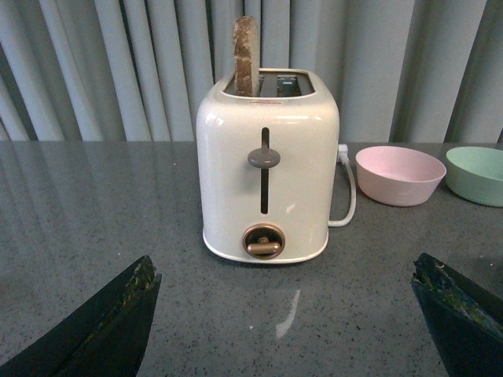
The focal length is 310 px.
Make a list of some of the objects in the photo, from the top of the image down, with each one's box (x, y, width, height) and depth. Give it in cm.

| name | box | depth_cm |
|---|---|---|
| bread slice | [233, 16, 27, 81] | 29.4 |
| white toaster | [196, 69, 144, 194] | 22.4 |
| pink bowl | [356, 146, 90, 61] | 48.1 |
| green bowl | [446, 147, 57, 60] | 39.9 |

